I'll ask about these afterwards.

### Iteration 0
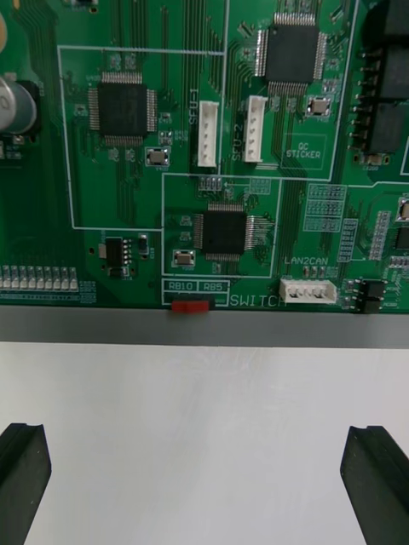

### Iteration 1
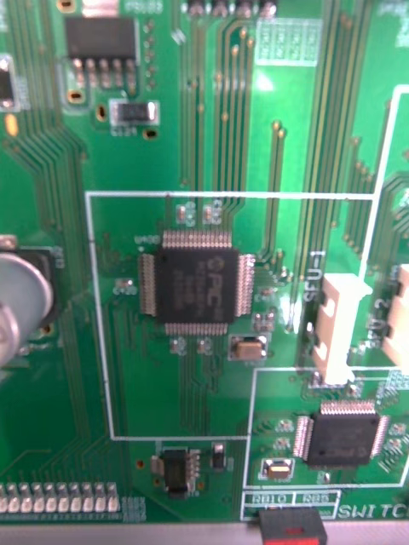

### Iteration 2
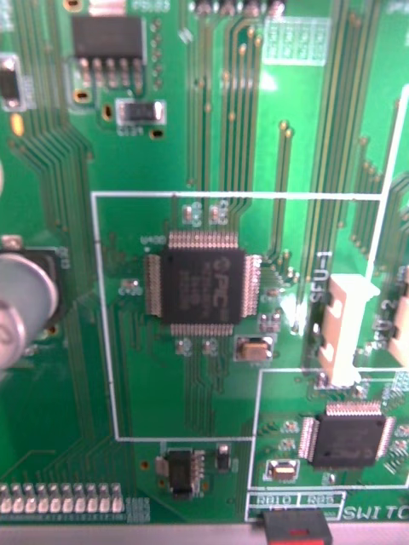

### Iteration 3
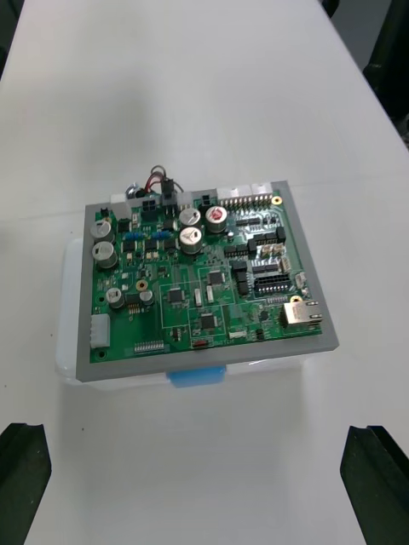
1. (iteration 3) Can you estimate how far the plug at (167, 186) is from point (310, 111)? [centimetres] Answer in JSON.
{"answer_cm": 41.5}
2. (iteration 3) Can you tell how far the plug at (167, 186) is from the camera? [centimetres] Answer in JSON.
{"answer_cm": 30.9}
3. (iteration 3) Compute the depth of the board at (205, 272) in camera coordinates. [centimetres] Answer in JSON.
{"answer_cm": 27.6}
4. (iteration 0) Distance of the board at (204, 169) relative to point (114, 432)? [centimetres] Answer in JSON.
{"answer_cm": 25.7}
